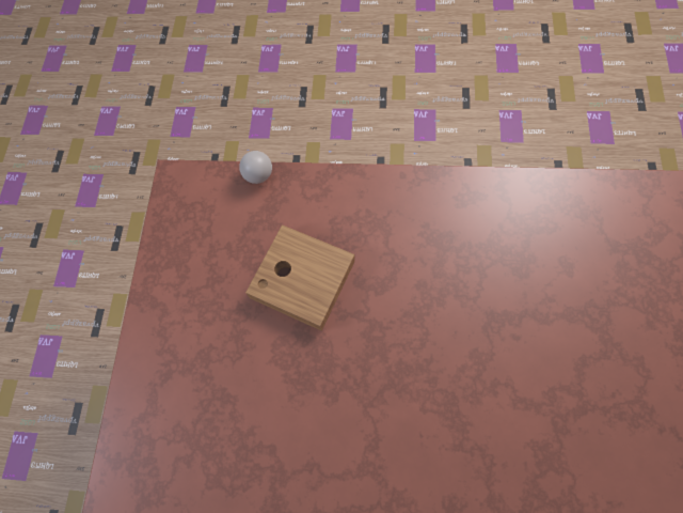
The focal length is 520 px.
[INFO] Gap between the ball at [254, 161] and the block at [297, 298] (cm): 10
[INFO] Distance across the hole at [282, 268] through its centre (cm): 3
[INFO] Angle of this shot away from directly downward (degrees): 21
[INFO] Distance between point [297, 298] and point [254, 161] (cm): 25
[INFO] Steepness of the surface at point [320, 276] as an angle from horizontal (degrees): 0
